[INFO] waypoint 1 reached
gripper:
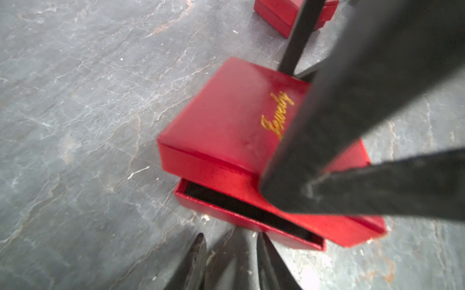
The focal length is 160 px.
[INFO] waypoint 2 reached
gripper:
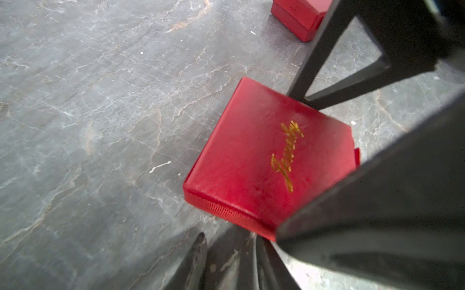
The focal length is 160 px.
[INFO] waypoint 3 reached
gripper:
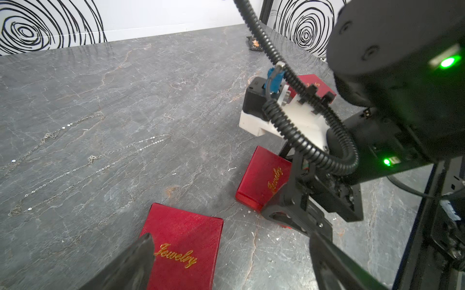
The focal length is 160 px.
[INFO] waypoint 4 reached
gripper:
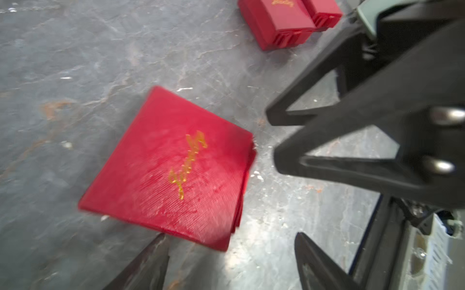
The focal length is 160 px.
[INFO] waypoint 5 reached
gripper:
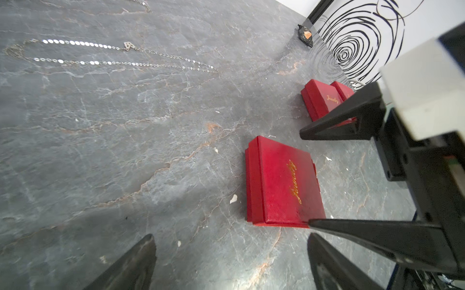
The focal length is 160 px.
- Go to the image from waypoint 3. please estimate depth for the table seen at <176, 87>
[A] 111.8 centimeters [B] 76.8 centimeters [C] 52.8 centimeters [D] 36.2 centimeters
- [D] 36.2 centimeters
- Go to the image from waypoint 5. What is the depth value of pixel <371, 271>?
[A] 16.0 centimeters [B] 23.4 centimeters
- [B] 23.4 centimeters
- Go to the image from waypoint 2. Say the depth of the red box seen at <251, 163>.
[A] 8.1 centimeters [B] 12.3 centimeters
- [A] 8.1 centimeters
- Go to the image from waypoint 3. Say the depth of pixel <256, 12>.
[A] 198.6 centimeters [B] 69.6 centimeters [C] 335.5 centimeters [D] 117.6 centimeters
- [B] 69.6 centimeters
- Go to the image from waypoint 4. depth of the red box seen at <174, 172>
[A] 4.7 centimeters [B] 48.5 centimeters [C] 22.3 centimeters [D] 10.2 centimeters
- [D] 10.2 centimeters
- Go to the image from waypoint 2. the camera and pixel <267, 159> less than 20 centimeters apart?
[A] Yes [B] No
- [A] Yes
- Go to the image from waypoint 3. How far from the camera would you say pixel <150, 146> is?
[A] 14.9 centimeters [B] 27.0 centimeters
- [B] 27.0 centimeters
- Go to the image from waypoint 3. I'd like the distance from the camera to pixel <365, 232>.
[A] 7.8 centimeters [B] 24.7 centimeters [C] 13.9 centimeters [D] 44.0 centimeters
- [B] 24.7 centimeters
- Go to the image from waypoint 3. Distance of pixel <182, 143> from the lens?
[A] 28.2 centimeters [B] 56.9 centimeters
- [A] 28.2 centimeters
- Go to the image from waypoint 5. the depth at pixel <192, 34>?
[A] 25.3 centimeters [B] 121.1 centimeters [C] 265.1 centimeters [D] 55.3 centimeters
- [A] 25.3 centimeters
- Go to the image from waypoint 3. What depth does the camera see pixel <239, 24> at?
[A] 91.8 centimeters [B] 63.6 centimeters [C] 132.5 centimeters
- [B] 63.6 centimeters
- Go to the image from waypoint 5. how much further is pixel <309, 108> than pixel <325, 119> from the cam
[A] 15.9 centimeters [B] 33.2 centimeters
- [A] 15.9 centimeters
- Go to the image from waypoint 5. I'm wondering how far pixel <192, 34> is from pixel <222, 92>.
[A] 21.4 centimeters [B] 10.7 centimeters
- [B] 10.7 centimeters
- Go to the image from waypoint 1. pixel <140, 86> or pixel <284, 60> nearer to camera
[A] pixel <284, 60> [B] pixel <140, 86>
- [A] pixel <284, 60>
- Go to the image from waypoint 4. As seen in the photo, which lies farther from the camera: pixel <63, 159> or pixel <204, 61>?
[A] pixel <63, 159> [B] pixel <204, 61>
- [B] pixel <204, 61>
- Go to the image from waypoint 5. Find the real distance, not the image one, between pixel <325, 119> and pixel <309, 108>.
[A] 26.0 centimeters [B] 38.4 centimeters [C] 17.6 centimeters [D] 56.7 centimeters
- [C] 17.6 centimeters
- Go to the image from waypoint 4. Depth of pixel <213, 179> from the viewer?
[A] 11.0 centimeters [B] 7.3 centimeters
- [A] 11.0 centimeters
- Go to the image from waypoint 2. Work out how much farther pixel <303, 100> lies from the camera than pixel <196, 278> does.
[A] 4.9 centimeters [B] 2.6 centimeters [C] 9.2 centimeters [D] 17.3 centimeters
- [A] 4.9 centimeters
